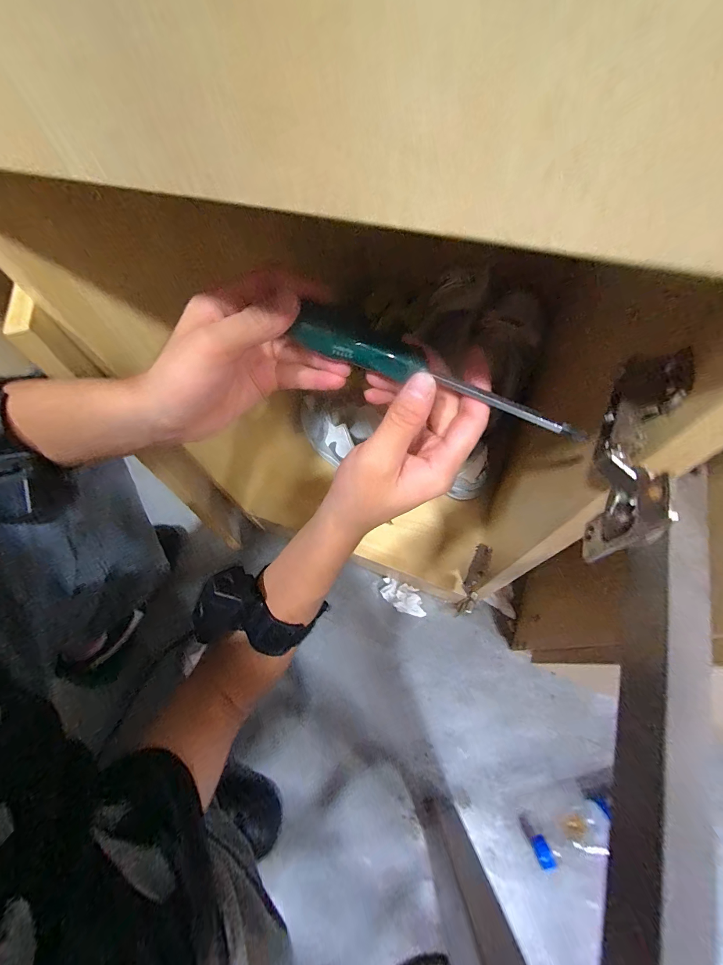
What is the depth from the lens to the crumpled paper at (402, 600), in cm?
61.3
